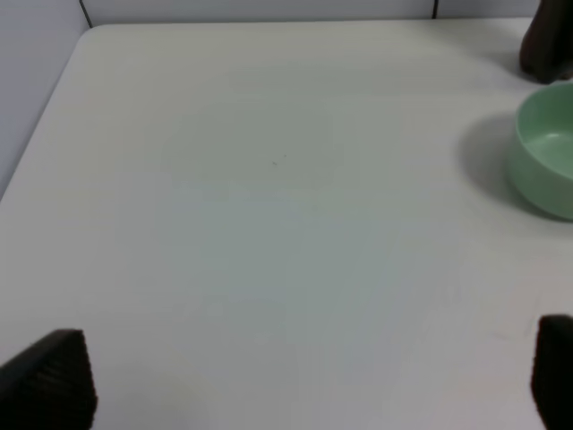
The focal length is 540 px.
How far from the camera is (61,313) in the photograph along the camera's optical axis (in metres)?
0.403

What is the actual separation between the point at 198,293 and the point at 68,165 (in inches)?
7.71

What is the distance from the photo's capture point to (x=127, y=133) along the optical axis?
0.532 meters

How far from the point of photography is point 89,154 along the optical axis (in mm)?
515

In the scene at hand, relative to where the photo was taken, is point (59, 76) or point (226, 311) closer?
point (226, 311)

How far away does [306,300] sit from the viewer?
400 mm

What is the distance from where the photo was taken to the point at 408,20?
628 millimetres

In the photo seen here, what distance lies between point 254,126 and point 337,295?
0.205 meters

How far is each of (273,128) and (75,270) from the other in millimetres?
222

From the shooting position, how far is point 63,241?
0.447m

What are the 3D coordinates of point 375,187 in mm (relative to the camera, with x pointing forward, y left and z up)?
(469, -78, 21)

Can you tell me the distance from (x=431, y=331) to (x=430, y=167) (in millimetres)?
163

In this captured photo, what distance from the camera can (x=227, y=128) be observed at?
1.740 feet

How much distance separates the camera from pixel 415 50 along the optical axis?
1.956 ft

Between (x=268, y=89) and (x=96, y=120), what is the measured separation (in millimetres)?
176

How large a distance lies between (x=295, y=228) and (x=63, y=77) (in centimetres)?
33.2

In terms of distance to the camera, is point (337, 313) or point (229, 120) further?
point (229, 120)

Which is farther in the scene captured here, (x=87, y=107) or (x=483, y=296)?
(x=87, y=107)

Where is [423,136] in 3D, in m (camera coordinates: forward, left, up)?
(0.507, -0.128, 0.070)

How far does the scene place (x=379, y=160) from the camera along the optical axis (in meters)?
0.490

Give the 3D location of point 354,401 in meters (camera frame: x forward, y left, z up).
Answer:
(0.350, -0.044, -0.121)
